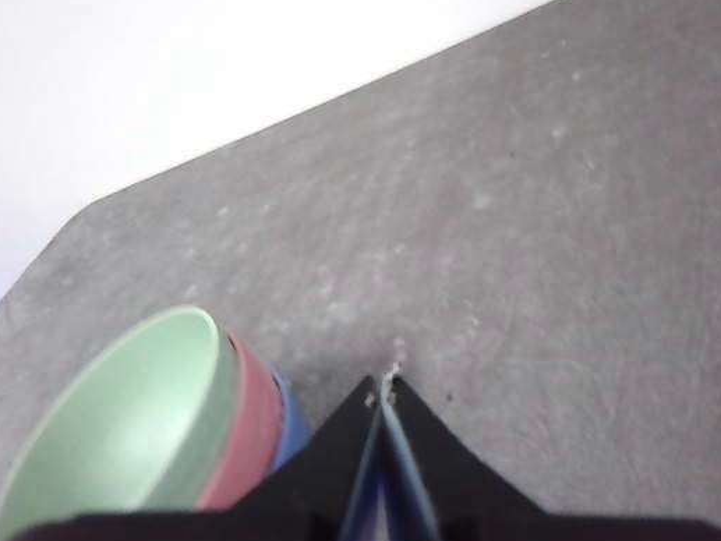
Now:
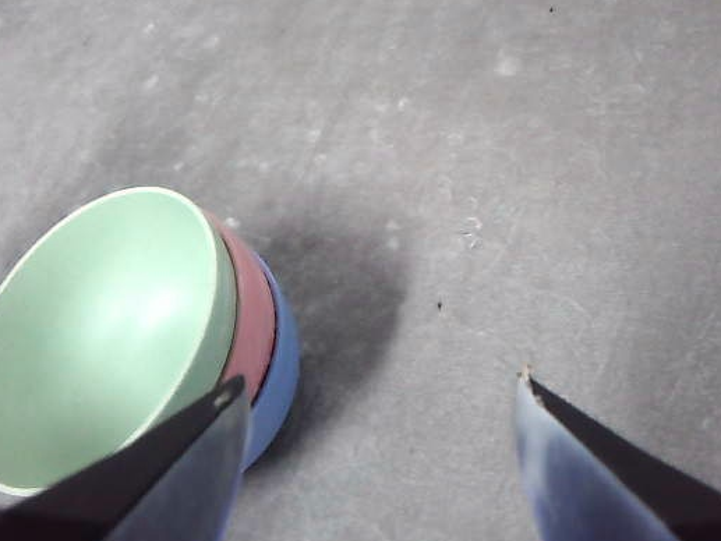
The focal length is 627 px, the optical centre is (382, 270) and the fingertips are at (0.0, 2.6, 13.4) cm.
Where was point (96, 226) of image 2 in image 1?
[125, 364]
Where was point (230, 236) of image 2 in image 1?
[236, 335]
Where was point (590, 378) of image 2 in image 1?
[603, 425]
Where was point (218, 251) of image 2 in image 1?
[220, 342]
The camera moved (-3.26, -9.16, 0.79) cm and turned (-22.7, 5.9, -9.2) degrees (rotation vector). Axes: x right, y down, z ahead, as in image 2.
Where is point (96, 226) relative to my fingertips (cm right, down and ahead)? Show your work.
Match in image 1: (125, 364)
Lens distortion: small
Corrected for the turn = (125, 364) rotated by (22.7, -5.9, 9.2) degrees = (43, 58)
Shift in y = 58 - 226 = -168 px
Pixels from centre = 58 - 270 = -212 px
Depth = (focal length * move down - pixels from centre * move ahead) / shift = (627 * (-9.16) - (-212) * 0.79) / (-168) = (-5743.32 - (-167.48)) / (-168) = -5575.84 / (-168) = 33.2 cm
Right of the camera = (x - centre x) * depth / focal length = (96 - 382) * 33.2 / 627 = -15.1 cm
Down from the camera = (y - centre y) * depth / focal length = (226 - 270) * 33.2 / 627 = -2.3 cm
From the fingertips = (right, down, depth) - fingertips = (-15.1, -2.3, 33.2) - (0.0, 2.6, 13.4) = (-15.1, -4.9, 19.8) cm
Would closing now pinch that exact spot? no
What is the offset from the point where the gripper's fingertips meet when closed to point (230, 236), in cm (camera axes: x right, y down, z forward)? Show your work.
Match in image 1: (236, 335)
Lens distortion: small
Corrected for the turn = (236, 335) rotated by (22.7, -5.9, 9.2) degrees = (169, 47)
Shift in y = 47 - 236 = -189 px
Pixels from centre = 47 - 270 = -223 px
Depth = (focal length * move down - pixels from centre * move ahead) / shift = (627 * (-9.16) - (-223) * 0.79) / (-189) = (-5743.32 - (-176.17)) / (-189) = -5567.15 / (-189) = 29.5 cm
Right of the camera = (x - centre x) * depth / focal length = (230 - 382) * 29.5 / 627 = -7.2 cm
Down from the camera = (y - centre y) * depth / focal length = (236 - 270) * 29.5 / 627 = -1.6 cm
From the fingertips = (right, down, depth) - fingertips = (-7.2, -1.6, 29.5) - (0.0, 2.6, 13.4) = (-7.2, -4.2, 16.1) cm
Would closing now pinch that exact spot? no
